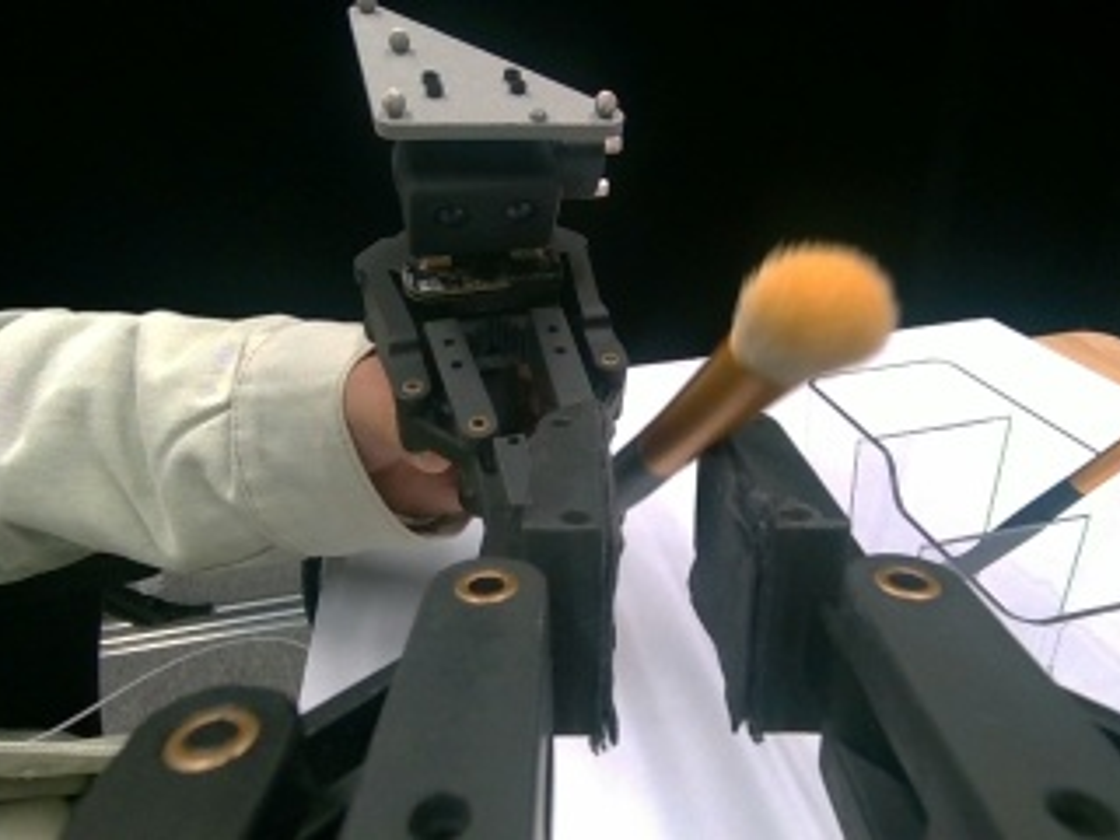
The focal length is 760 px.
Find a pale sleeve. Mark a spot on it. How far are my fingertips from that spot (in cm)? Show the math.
Where the fingertips would meet: pixel (646, 478), depth ≈ 11.2 cm
Pale sleeve: pixel (64, 435), depth ≈ 30.8 cm
Ahead = object depth − fingertip depth = 30.8 − 11.2 = 19.6 cm
Right of the fingertips ≈ -22.1 cm
Down from the fingertips ≈ -0.3 cm
Distance = √(ahead² + right² + down²) = √(19.6² + (-22.1)² + (-0.3)²) = 29.5 cm
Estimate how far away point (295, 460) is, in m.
0.292
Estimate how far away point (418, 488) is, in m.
0.300
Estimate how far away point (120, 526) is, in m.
0.318
